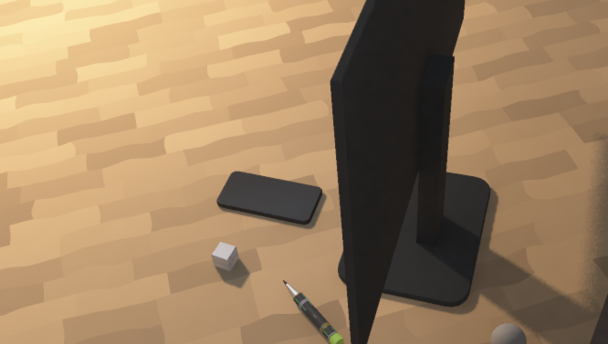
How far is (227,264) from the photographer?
3.284ft

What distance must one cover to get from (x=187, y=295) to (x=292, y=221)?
17.7 cm

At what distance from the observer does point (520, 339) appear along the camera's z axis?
86.8cm

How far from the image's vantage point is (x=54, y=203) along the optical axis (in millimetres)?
1126

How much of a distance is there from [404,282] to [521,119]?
356mm

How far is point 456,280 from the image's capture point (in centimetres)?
96.1

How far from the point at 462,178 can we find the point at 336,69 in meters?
0.62

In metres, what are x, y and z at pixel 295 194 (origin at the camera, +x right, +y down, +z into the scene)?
(-0.012, 0.032, 1.086)

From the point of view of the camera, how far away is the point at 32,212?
3.671 ft

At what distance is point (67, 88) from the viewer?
4.308 ft

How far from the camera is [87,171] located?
1.17 metres

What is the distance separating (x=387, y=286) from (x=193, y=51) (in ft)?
2.00

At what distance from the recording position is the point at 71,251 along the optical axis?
1.06 m

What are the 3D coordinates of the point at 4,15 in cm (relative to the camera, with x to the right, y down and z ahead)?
(-58.4, -30.4, 148.6)

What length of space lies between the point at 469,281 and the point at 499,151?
0.805 feet

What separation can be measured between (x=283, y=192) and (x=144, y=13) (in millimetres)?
559

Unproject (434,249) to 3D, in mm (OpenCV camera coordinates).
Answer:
(170, 101, 997)

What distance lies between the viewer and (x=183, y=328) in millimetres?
958
